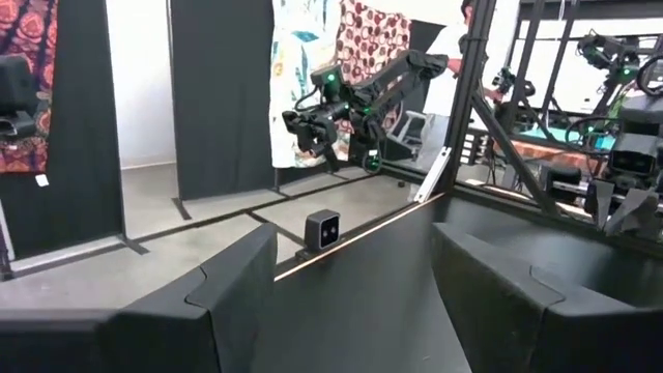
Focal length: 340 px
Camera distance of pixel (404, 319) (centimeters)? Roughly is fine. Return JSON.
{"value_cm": 36}
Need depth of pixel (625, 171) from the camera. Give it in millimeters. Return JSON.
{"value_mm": 469}
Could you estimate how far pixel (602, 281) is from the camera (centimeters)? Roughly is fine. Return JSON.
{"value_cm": 47}
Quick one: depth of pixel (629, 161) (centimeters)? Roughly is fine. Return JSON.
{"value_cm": 45}
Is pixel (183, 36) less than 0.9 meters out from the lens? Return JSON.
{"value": false}
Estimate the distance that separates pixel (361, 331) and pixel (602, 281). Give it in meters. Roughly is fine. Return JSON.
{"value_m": 0.37}
